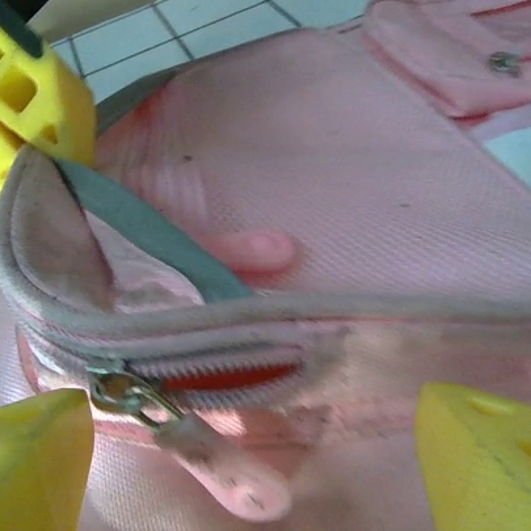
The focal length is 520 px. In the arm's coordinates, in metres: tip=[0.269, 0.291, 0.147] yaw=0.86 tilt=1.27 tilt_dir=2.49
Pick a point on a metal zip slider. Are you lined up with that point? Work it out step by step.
Metal zip slider: pixel (131, 397)
Spot straight below the gripper: (286, 499)
Offset right in the picture: about -0.022 m
Offset up in the picture: about 0.005 m
Picture right, in the arm's axes = (cos(yaw), sin(yaw)) = (cos(0.86), sin(0.86)) = (0.652, 0.758)
Picture up, in the arm's axes = (-sin(yaw), cos(yaw)) = (-0.758, 0.652)
Move = offset right * picture right + offset up * picture up = -0.022 * (0.652, 0.758) + 0.005 * (-0.758, 0.652) = (-0.018, -0.013) m
Goal = tip + move = (0.269, 0.291) + (-0.018, -0.013) = (0.251, 0.278) m
Length of the move = sqrt((-0.018)^2 + (-0.013)^2) = 0.022 m
Lined up (within 0.02 m)? 0.022 >= 0.02, so no
